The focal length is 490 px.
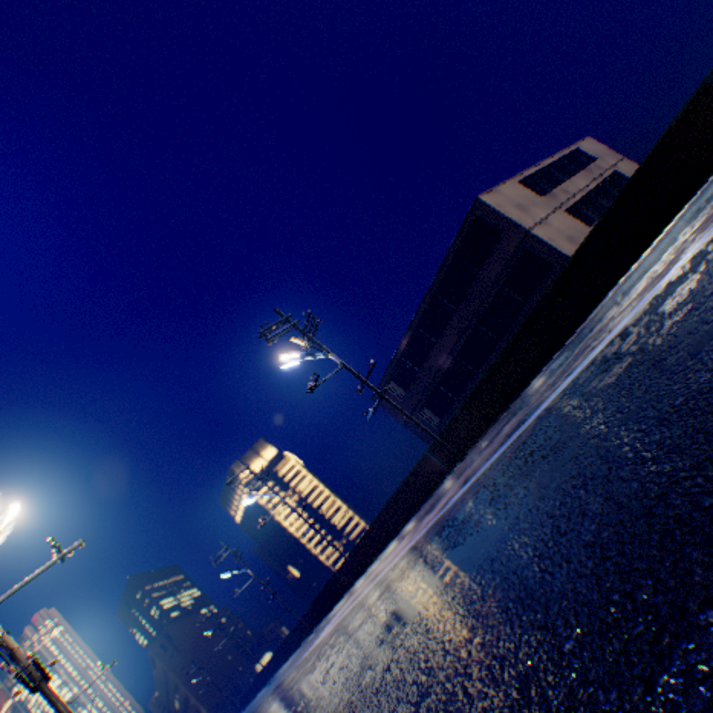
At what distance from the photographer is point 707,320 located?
104 inches

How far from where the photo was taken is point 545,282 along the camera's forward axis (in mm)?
24476

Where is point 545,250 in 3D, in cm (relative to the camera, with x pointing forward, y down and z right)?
(2384, -492, 896)

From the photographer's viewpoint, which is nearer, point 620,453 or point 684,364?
point 620,453

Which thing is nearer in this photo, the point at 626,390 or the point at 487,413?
the point at 626,390

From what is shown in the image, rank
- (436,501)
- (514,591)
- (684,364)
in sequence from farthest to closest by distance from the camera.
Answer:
(436,501) → (684,364) → (514,591)

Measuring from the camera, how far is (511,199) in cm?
2589

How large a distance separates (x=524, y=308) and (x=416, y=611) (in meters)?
23.8

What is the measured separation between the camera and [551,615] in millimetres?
1597

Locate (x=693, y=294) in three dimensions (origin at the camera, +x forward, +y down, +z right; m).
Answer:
(3.44, -0.41, 2.32)

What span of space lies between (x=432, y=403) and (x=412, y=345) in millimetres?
4357

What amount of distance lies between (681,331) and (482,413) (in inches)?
577

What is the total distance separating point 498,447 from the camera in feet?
27.9

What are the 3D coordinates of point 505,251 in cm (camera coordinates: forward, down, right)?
(2502, -510, 743)

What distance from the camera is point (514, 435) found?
7.42 metres

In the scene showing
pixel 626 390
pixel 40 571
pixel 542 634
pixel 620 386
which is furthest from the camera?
pixel 40 571

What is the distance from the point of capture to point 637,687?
98cm

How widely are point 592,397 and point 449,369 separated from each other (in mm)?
27455

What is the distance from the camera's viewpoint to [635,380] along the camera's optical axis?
10.1 ft

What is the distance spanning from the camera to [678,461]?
1640 millimetres

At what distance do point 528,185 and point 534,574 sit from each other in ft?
106

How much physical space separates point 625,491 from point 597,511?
157 mm

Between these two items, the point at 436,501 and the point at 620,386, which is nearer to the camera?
the point at 620,386
